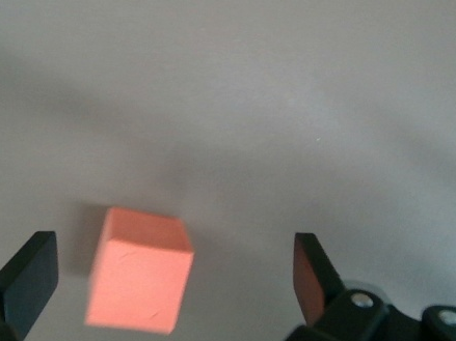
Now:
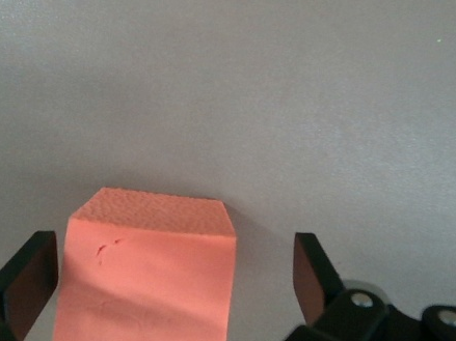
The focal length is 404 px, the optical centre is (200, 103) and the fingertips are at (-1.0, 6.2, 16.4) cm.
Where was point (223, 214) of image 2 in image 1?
[185, 232]
